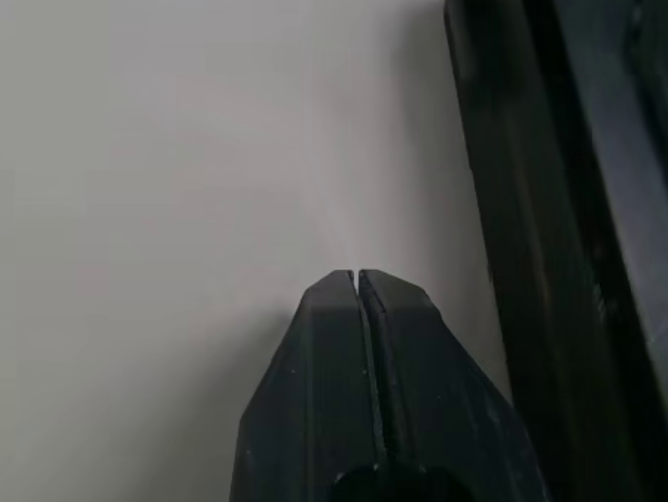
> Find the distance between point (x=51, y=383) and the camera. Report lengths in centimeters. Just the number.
8.8
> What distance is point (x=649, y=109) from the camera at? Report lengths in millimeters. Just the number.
108
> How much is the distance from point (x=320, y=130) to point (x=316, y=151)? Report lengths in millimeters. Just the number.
5
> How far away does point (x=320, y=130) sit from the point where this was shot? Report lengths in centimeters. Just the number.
11.9
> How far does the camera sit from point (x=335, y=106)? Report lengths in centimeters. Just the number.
12.3
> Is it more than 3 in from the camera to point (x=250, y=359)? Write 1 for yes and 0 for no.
1
